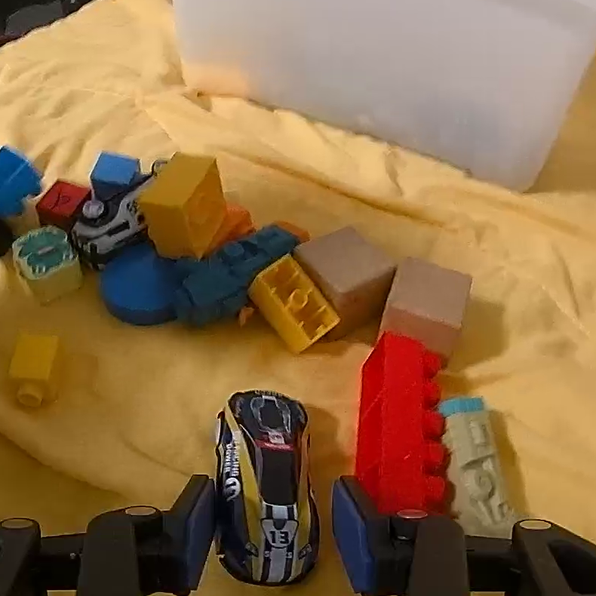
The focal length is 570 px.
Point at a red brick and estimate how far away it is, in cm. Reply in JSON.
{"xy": [397, 432], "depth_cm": 16.5}
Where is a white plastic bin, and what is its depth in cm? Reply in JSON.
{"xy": [389, 17], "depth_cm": 23.5}
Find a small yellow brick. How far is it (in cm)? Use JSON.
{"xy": [32, 366], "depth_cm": 18.2}
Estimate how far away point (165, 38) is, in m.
0.357
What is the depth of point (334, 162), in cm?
27.8
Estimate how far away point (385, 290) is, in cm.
20.9
